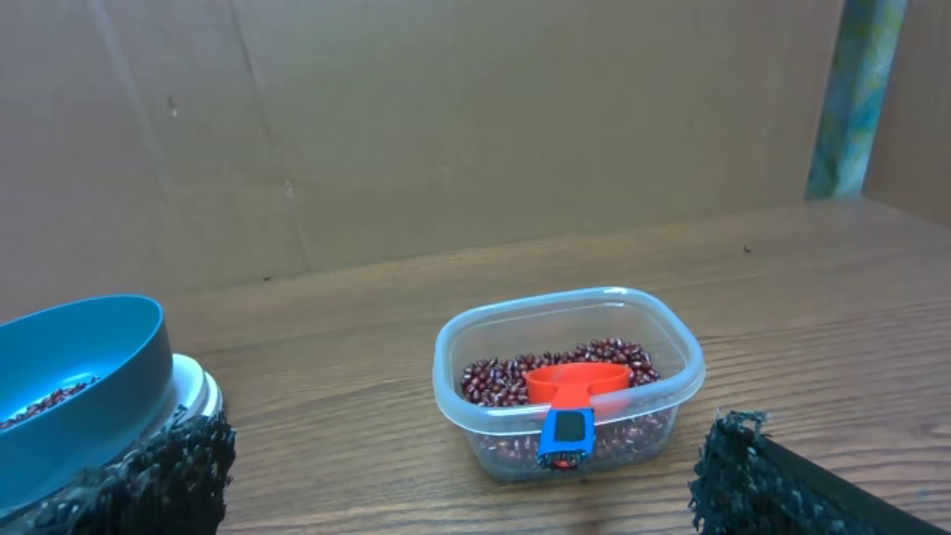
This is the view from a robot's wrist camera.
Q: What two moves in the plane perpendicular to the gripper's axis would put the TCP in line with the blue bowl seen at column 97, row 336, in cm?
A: left: 31.0 centimeters, down: 14.6 centimeters
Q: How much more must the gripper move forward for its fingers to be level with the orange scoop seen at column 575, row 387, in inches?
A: 5.8 inches
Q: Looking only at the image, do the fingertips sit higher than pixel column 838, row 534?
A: yes
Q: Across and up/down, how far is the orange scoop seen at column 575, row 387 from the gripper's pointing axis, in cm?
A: right: 5.8 centimeters, down: 10.4 centimeters
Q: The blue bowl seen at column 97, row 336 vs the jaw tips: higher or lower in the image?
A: higher
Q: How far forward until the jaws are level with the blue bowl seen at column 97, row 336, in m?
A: 0.259 meters
